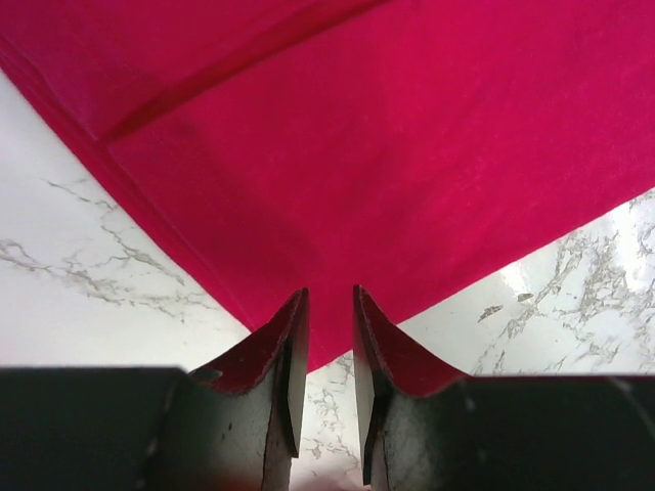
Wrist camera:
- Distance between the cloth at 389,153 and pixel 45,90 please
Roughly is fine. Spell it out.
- Twelve centimetres.
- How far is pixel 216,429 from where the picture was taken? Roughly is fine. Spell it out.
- Five centimetres.
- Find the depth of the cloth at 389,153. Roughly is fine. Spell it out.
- Fifteen centimetres.
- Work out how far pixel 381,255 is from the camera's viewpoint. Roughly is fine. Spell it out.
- Eighteen centimetres.
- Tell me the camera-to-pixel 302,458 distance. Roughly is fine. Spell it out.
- Twenty-four centimetres.
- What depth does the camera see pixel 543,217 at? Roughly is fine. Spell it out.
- Eighteen centimetres.
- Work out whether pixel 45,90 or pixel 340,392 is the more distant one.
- Pixel 340,392.
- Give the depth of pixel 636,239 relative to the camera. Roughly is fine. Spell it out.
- Twenty-one centimetres.
